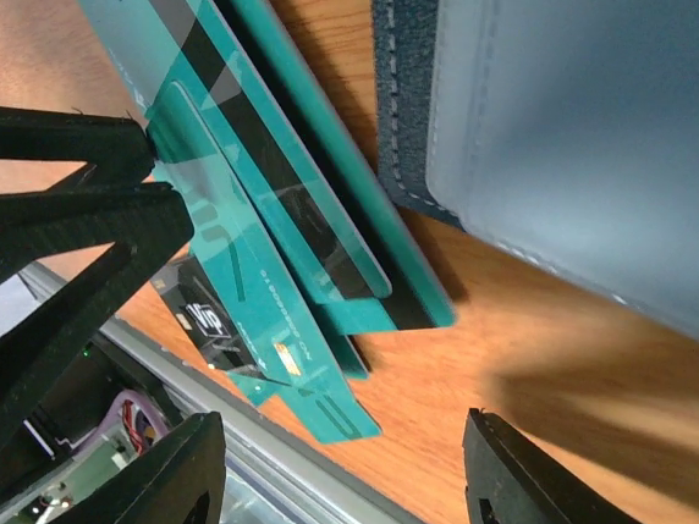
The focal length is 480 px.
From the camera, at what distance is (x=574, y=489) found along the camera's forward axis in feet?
0.207

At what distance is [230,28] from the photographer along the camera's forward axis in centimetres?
8.3

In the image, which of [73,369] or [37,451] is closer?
[37,451]

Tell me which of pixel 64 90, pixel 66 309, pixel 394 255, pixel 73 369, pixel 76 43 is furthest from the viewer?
pixel 73 369

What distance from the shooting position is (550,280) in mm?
72

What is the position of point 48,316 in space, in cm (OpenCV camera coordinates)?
(-6.9, 1.3, 10.8)

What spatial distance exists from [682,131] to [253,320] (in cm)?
12.8

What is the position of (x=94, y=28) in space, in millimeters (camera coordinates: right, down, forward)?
(-65, -60, 121)

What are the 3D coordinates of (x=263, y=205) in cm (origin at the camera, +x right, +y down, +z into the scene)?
(-1.9, -1.3, 10.7)

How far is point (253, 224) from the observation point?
0.379 ft

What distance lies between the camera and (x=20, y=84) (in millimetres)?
190

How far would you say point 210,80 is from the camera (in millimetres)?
94

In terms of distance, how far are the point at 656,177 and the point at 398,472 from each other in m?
0.129

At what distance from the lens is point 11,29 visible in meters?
0.163

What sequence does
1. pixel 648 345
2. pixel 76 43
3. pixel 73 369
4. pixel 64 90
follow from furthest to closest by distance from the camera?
1. pixel 73 369
2. pixel 64 90
3. pixel 76 43
4. pixel 648 345

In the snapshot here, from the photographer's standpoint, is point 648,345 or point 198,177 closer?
point 648,345

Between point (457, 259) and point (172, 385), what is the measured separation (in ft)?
0.923

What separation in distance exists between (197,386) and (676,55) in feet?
1.004

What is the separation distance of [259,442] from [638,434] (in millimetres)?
213

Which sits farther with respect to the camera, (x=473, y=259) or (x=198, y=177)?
(x=198, y=177)

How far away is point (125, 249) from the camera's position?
11.0 cm

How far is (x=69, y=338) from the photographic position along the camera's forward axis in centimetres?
10.7

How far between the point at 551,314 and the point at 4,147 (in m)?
0.126
